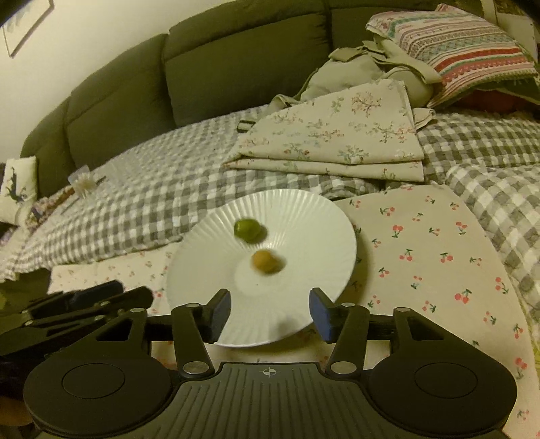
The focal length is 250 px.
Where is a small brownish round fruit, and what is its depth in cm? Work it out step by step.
Position in the image: (265, 261)
Endpoints: (255, 252), (276, 272)
Apparent span = √((276 − 255)² + (272 − 252)²) = 29 px
Real span ≈ 3.3 cm
Depth = focal length × real span / apparent span = 250 × 3.3 / 29 = 28.4 cm
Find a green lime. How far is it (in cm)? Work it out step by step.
Position in the image: (248, 229)
Endpoints: (235, 223), (259, 235)
Apparent span = √((259 − 235)² + (235 − 223)²) = 27 px
Real span ≈ 3.4 cm
Depth = focal length × real span / apparent span = 250 × 3.4 / 27 = 31.5 cm
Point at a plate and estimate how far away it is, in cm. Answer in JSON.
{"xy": [310, 232], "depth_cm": 28.5}
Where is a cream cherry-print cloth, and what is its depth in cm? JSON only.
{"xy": [426, 256], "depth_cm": 22.1}
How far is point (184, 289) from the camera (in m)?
0.265
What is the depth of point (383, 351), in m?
0.171
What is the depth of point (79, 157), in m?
0.853
